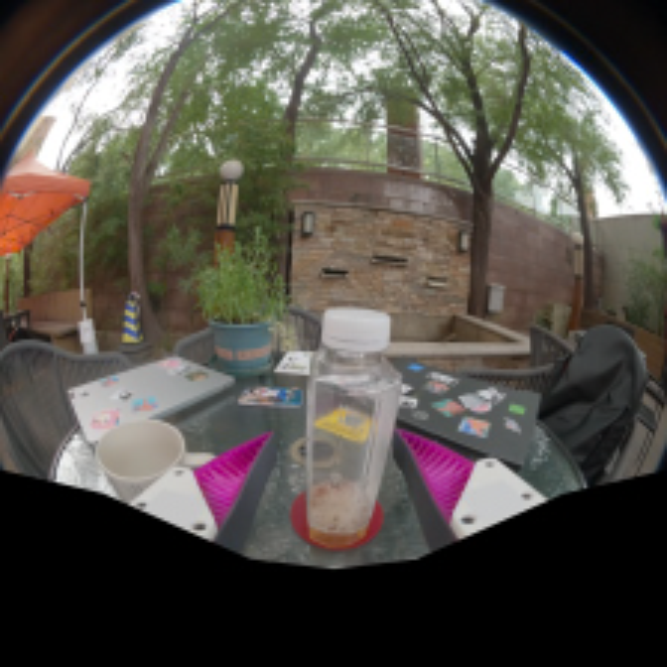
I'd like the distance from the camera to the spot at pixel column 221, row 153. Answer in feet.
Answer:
7.2ft
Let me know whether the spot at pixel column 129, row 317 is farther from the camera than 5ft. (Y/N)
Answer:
Y
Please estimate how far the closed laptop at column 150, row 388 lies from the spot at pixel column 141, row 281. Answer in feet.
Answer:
9.9ft
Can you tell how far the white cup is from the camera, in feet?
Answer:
0.6ft
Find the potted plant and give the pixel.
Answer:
column 242, row 302
